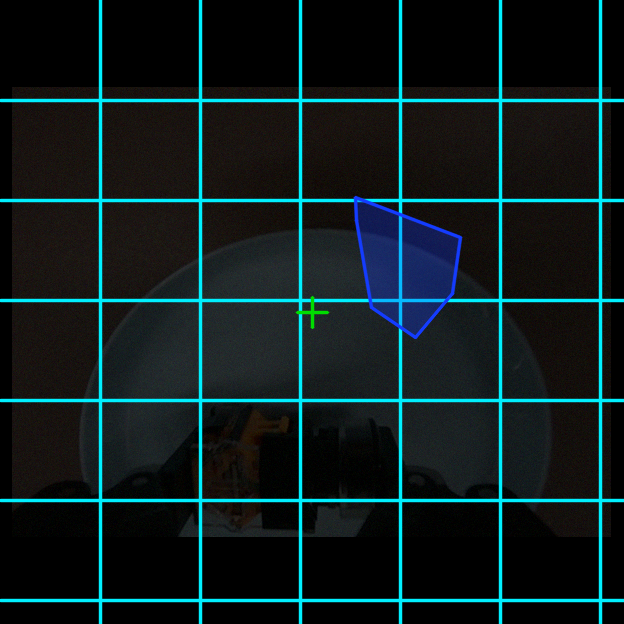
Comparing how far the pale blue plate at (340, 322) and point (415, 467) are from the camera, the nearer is point (415, 467).
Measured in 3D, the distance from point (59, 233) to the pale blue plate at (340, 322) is 115 mm.
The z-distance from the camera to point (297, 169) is 137 mm.
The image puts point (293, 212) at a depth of 141 mm.
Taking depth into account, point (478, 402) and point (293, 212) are 109 mm apart.
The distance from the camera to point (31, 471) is 166 mm.
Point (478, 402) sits 152 mm from the camera.
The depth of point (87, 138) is 132 mm.
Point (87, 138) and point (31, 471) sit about 148 mm from each other.
